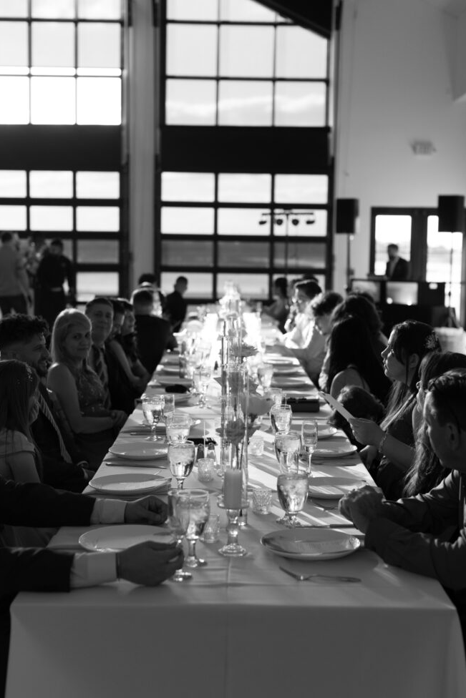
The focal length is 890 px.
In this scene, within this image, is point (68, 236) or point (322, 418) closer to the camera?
point (322, 418)

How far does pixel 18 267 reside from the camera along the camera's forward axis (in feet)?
41.7

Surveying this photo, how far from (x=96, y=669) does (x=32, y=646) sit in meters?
0.13

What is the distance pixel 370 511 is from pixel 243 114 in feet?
42.8

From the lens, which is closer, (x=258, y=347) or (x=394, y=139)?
(x=258, y=347)

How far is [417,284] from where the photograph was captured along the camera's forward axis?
11.8 metres

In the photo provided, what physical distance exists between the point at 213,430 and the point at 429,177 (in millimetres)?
11496

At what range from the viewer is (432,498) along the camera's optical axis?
2.30 meters

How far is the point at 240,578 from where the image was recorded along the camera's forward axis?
184 cm

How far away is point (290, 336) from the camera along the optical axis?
803cm

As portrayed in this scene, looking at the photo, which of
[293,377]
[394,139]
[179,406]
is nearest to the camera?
[179,406]

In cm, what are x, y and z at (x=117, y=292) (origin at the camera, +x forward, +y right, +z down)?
(1463, -188, -92)

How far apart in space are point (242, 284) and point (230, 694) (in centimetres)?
1314

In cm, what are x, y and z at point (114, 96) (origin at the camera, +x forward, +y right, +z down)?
(1443, -192, -408)

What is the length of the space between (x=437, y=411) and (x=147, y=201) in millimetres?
12813

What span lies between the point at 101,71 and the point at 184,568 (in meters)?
13.5

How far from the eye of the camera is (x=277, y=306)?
38.2 feet

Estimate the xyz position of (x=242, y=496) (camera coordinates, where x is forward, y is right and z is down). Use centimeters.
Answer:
(204, 2, 34)

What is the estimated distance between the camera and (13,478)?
2661 mm

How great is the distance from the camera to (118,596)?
5.73 ft

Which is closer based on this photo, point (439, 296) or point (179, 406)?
point (179, 406)

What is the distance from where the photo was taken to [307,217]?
14.4 metres

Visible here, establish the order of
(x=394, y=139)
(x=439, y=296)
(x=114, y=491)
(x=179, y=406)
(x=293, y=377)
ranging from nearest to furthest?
(x=114, y=491), (x=179, y=406), (x=293, y=377), (x=439, y=296), (x=394, y=139)
